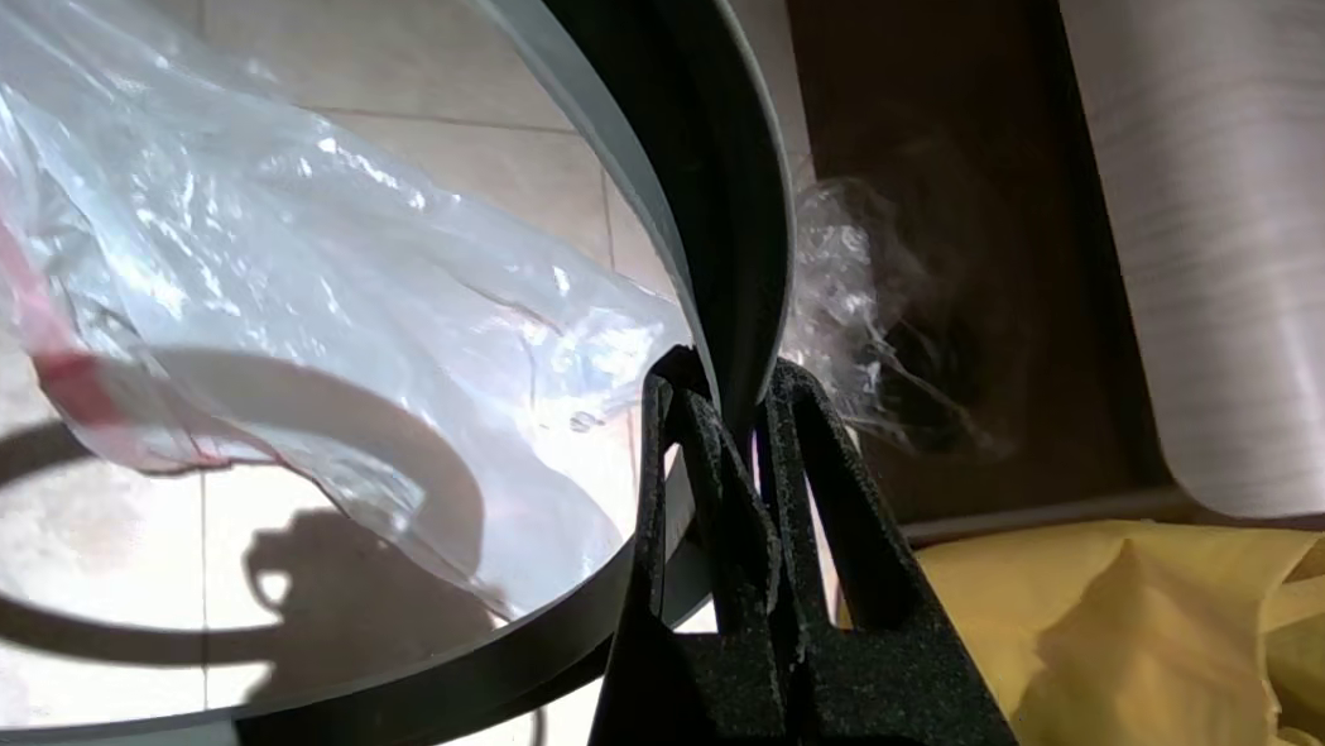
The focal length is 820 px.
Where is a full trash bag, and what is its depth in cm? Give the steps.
Position in the image: (311, 306)
Edge pixels: (117, 464), (321, 118)
Size in the image = sqrt((321 - 117)^2 + (464 - 118)^2) = 402 px
True size ≈ 21.1 cm
Depth = focal length * true size / size in the image = 820 * 21.1 / 402 = 43.0 cm
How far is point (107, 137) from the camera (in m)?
0.34
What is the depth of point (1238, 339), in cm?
38.8
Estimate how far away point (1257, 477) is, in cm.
37.6
